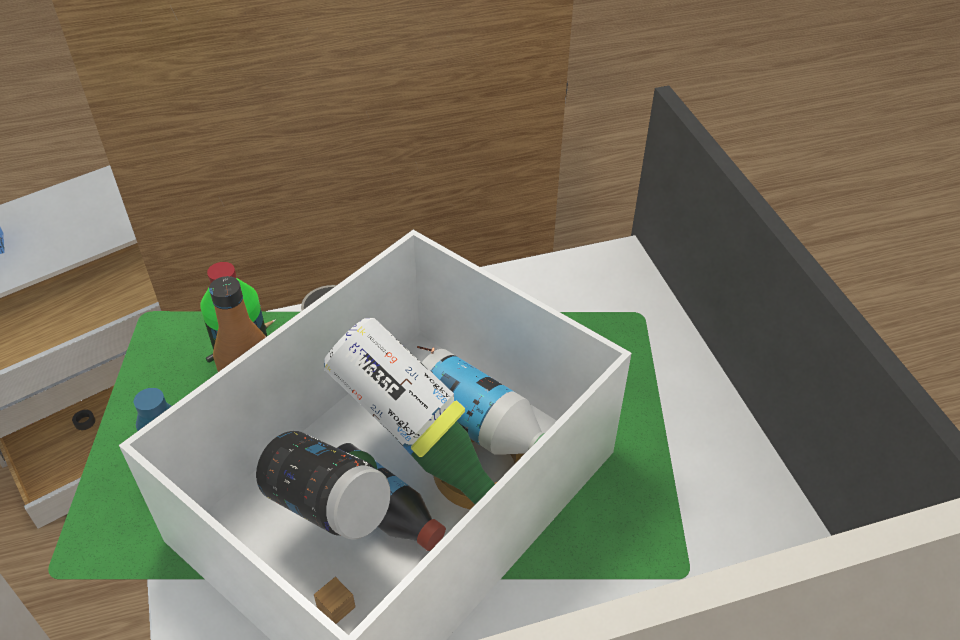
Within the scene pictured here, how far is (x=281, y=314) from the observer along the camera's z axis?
1194 mm

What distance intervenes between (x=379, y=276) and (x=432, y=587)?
37.9cm

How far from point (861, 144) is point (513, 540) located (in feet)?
8.626

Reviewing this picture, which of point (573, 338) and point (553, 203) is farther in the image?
point (553, 203)

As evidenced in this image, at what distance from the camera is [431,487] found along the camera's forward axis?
1004 millimetres

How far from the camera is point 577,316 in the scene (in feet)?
3.914

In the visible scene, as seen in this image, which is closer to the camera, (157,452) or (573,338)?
(157,452)

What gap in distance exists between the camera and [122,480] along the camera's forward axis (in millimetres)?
1012

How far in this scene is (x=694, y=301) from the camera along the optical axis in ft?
3.831

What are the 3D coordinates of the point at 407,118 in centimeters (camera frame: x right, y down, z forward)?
(-11.6, -32.3, 145.4)

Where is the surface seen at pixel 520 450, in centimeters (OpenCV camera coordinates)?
(4.3, 13.9, 96.8)

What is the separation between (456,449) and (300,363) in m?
0.200

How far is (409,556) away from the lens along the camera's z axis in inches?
37.19

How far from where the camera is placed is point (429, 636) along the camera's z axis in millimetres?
841

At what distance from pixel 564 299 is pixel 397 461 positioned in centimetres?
33.7

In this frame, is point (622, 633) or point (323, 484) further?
point (323, 484)

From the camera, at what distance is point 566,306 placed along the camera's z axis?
47.54 inches
